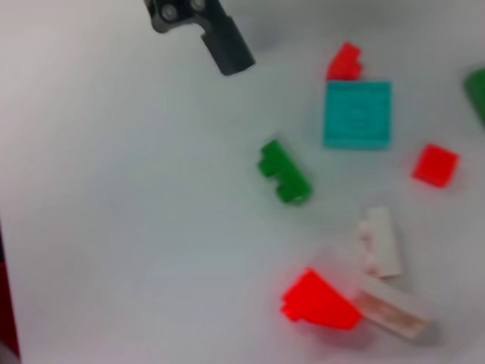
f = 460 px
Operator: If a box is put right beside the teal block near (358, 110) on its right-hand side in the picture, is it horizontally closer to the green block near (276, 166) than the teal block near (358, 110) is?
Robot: no
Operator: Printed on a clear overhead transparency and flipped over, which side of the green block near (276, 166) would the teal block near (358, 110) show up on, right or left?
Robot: left
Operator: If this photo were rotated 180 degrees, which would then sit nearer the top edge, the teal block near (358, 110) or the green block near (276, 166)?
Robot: the green block
